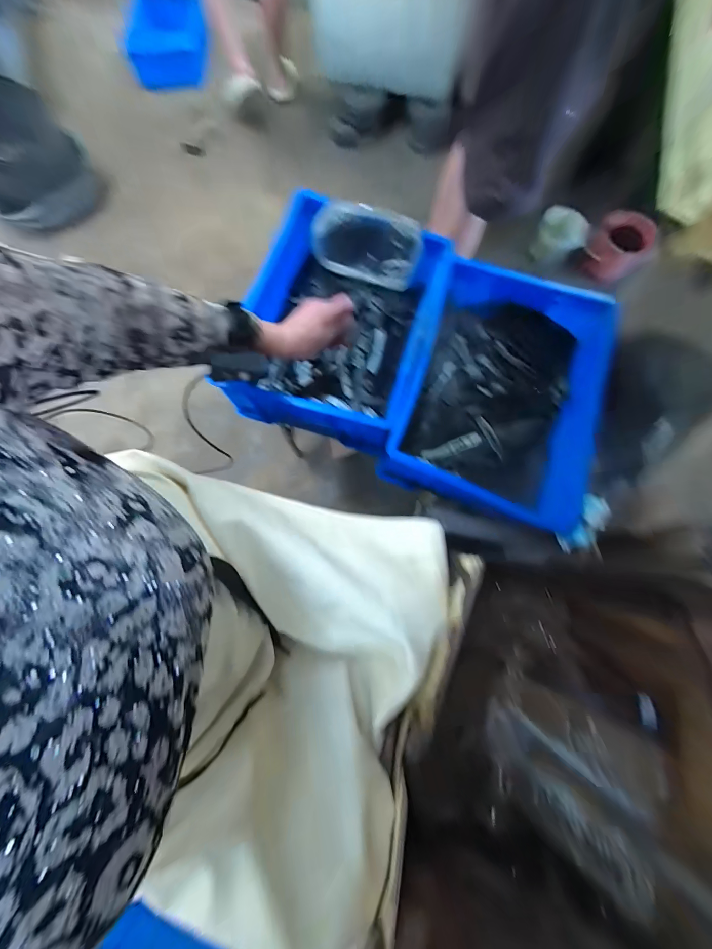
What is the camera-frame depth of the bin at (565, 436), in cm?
56.6
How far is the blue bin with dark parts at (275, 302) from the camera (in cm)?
58.1
